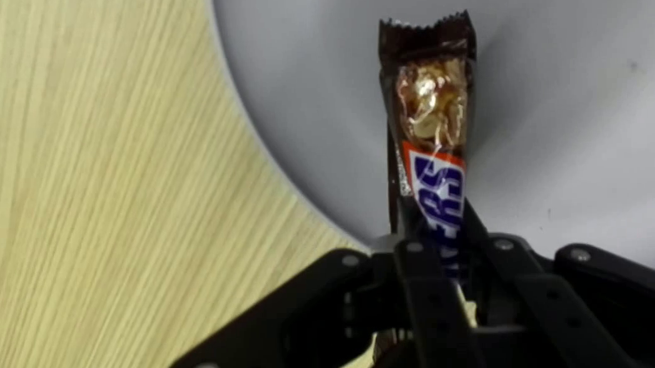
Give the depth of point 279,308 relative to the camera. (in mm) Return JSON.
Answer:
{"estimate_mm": 102}
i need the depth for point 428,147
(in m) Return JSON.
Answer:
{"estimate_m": 0.139}
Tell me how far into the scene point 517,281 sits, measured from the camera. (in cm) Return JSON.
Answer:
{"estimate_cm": 10.0}
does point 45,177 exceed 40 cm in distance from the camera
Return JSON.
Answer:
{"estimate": false}
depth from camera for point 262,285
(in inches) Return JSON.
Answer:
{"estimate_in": 9.4}
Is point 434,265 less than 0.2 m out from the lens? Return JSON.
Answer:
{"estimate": true}
